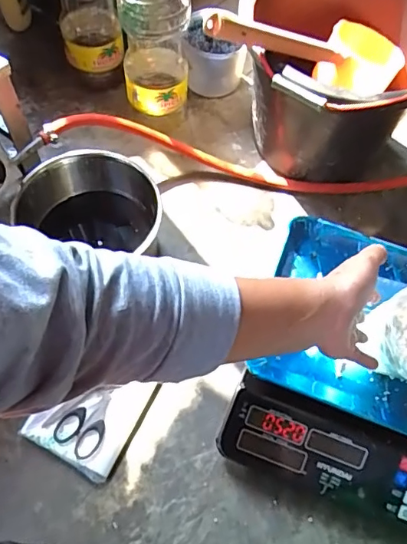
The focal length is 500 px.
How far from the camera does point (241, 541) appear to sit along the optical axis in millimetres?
615

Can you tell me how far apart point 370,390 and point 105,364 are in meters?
0.388

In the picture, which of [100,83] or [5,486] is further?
[100,83]

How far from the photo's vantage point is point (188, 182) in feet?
2.755

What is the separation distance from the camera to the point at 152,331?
33.2 centimetres

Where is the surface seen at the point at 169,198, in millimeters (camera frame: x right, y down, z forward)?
(-56, -123, 832)

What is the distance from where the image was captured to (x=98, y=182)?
75.8 cm

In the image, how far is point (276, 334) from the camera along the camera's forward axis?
39.7 centimetres

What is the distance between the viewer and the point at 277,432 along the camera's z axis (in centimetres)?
61.2

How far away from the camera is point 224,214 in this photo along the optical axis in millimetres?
815

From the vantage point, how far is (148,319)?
12.91 inches

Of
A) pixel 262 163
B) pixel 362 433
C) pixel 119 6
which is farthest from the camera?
pixel 262 163

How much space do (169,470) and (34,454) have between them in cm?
16.9

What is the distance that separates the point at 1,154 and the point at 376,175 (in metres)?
0.618

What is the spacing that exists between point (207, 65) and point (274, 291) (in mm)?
604

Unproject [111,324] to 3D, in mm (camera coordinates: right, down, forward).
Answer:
(-57, 33, 317)

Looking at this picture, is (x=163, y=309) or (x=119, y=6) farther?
(x=119, y=6)

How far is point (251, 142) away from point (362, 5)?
11.43 inches

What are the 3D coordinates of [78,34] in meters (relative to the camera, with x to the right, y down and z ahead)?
(-0.210, -0.399, 0.828)

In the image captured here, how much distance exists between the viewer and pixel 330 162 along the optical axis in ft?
2.532

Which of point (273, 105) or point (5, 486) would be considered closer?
point (5, 486)

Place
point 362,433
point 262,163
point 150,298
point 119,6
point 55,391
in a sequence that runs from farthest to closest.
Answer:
point 262,163 → point 119,6 → point 362,433 → point 150,298 → point 55,391

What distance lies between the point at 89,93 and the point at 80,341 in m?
0.769
